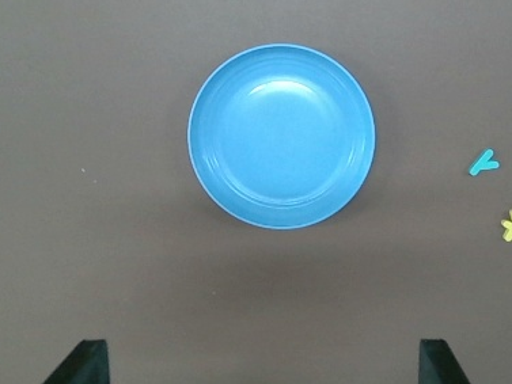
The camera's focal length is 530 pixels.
Question: My hand camera: how far up or down to the blue plate located at (281, 120) from my aim in centimetres?
Answer: up 6.1

Question: find the forward offset of the blue plate located at (281, 120) from the fingertips along the tool axis
Answer in centimetres. Digits only.
Answer: 41.5

